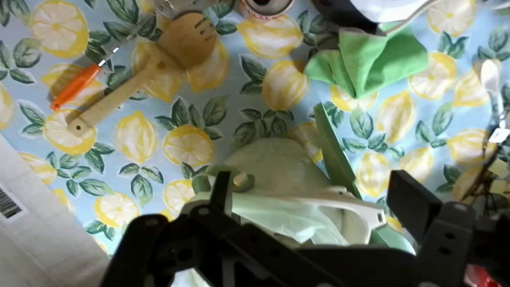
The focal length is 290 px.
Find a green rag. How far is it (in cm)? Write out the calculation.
Position in the image: (374, 60)
Opposite edges: (317, 79), (413, 35)
Span in the image = sqrt((413 - 317)**2 + (79 - 35)**2) = 106 px
Actual span ~ 14.7 cm
Distance from the camera = focal length * actual span / span in the image = 290 * 14.7 / 106 = 40.2 cm
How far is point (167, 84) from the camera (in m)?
0.446
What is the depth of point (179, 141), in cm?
48.3
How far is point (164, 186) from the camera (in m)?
0.513
